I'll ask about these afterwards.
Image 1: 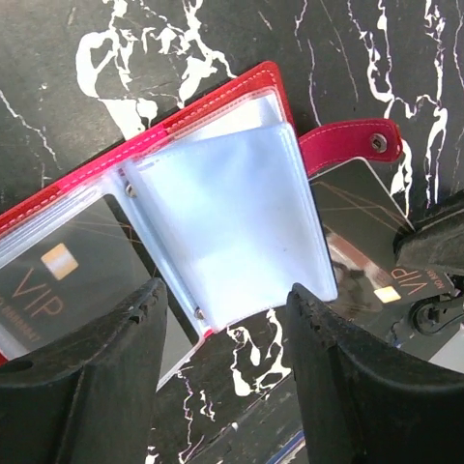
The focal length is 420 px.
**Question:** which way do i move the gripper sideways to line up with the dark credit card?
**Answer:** right

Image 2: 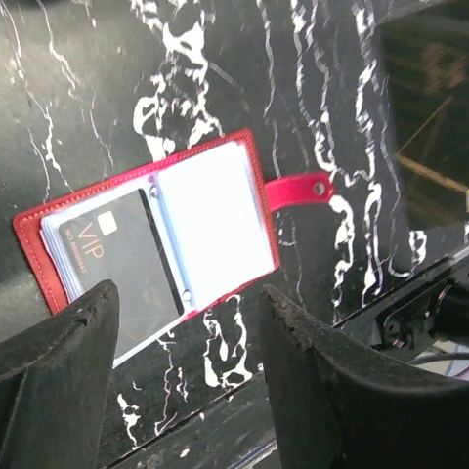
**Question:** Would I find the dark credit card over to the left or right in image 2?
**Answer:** left

